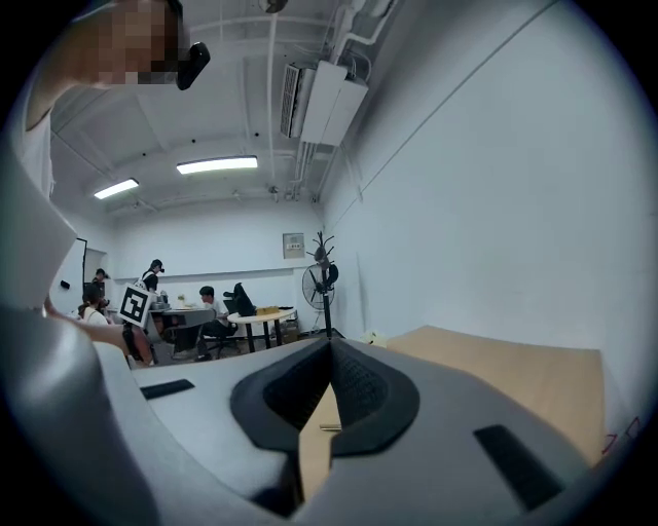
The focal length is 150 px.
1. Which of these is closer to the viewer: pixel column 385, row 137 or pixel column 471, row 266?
pixel column 471, row 266
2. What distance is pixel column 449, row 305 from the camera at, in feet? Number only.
2.6
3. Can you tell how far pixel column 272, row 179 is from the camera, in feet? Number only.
8.4
